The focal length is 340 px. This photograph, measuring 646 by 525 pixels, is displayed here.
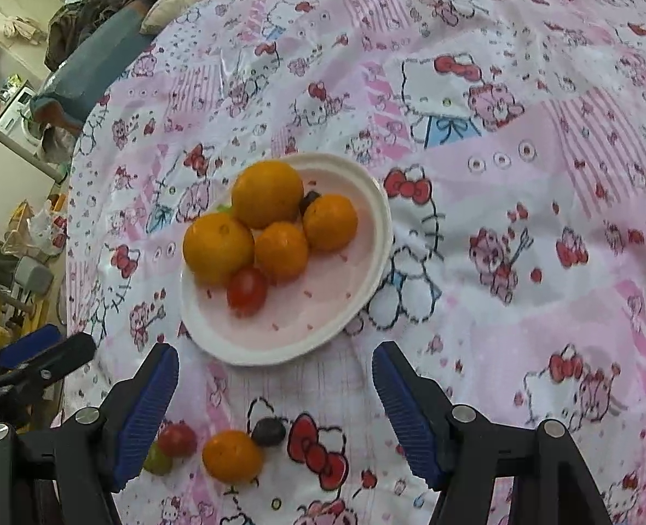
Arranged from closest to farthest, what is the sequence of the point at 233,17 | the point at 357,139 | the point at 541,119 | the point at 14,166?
the point at 541,119 < the point at 357,139 < the point at 233,17 < the point at 14,166

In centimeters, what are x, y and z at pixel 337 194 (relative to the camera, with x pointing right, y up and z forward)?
(1.2, 5.4, 26.6)

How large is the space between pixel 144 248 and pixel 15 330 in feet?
6.076

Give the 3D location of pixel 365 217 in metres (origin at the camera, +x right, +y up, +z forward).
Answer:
(0.034, 0.035, 0.263)

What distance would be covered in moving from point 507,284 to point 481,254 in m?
0.028

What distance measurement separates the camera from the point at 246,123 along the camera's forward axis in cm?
36.6

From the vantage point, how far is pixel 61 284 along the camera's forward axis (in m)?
1.385

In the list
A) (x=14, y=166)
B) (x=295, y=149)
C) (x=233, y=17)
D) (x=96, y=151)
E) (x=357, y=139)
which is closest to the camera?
(x=357, y=139)

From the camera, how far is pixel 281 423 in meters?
0.218

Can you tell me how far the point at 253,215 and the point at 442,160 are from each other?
163mm

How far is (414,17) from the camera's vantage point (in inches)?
13.08

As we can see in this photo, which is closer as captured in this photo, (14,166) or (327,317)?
(327,317)

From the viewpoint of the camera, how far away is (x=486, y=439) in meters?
0.068

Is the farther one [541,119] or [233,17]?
[233,17]

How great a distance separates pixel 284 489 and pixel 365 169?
251 mm

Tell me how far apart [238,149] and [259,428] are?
28.8 cm

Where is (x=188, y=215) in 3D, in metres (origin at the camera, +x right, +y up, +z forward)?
(-0.147, 0.052, 0.348)

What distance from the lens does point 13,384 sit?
102 millimetres

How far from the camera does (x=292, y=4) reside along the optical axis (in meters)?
0.468

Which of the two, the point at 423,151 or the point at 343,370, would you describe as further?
the point at 423,151

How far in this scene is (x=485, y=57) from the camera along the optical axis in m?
0.270

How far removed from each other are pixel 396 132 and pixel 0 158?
9.031ft

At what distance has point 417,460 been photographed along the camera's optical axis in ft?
0.248
